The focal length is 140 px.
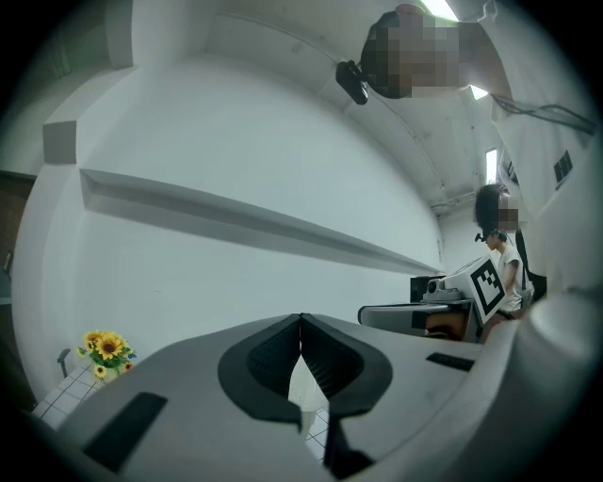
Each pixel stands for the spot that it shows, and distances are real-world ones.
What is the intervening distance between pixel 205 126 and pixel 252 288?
34.42 inches

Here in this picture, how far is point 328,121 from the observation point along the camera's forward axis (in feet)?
3.520

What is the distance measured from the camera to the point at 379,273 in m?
1.224

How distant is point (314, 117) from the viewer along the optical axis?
0.982 meters

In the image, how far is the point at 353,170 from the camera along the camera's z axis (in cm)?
106.6

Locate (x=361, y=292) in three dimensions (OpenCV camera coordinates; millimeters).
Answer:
(490, 422, 1061)

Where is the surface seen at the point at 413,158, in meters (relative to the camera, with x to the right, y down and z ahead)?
(1.778, -1.296, 1.718)

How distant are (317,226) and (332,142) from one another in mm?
772

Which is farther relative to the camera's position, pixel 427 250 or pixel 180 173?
pixel 427 250

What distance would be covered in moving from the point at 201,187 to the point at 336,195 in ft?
2.483

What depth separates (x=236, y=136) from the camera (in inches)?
23.98

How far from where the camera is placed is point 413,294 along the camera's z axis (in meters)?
1.038

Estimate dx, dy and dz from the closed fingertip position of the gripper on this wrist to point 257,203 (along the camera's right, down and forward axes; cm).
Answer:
(-19.9, -21.6, 49.7)

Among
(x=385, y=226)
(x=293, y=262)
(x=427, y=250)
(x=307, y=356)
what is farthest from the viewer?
(x=427, y=250)

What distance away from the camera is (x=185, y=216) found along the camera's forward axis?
1.863 ft

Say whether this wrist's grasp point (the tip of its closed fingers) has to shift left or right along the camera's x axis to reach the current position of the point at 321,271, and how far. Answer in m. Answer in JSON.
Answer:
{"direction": "right", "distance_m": 0.128}

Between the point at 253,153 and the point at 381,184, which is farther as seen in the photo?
the point at 381,184

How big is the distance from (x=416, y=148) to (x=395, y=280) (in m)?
1.939

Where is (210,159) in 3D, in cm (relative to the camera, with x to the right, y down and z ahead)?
(-40.6, -36.5, 52.7)

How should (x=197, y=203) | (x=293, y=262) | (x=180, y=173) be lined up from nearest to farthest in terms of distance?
1. (x=180, y=173)
2. (x=197, y=203)
3. (x=293, y=262)

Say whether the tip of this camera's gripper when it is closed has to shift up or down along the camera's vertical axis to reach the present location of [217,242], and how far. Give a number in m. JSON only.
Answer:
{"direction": "up", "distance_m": 0.043}

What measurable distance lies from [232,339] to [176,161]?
0.741 meters

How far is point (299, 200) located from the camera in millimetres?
725

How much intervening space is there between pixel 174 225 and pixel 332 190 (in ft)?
2.940

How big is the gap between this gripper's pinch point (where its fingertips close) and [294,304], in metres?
0.735

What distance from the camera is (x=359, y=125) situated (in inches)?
56.36

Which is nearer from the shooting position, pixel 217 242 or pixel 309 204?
pixel 217 242
